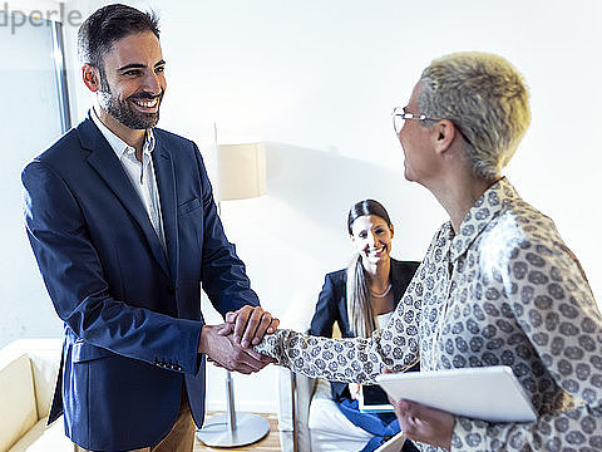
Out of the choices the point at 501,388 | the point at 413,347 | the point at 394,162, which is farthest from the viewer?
the point at 394,162

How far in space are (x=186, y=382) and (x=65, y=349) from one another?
0.32 m

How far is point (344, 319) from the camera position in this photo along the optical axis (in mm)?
3727

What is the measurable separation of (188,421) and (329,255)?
2221 mm

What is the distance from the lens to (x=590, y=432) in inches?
46.9

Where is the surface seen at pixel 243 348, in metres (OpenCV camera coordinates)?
(-0.14, 0.30, 1.99)

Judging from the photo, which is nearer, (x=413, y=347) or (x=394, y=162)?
(x=413, y=347)

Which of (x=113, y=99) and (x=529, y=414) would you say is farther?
(x=113, y=99)

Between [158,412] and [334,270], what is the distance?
2.42 meters

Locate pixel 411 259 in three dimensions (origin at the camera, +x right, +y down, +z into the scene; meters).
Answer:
(0.59, 0.18, 4.29)

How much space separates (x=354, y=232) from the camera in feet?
12.2

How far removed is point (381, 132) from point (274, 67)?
0.66m

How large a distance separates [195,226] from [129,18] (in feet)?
1.80

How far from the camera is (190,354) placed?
191 cm

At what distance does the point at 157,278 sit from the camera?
1975 millimetres

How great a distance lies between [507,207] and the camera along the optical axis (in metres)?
1.35

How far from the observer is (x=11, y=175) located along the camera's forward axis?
408cm

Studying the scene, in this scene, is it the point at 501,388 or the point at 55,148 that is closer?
the point at 501,388

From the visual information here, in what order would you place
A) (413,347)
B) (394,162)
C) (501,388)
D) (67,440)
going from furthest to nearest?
(394,162) > (67,440) > (413,347) > (501,388)

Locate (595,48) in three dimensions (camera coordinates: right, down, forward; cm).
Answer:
(142, -86, 393)

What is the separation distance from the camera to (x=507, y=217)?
1.32m

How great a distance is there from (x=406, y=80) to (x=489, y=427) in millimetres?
3004

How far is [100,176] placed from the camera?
6.27 ft
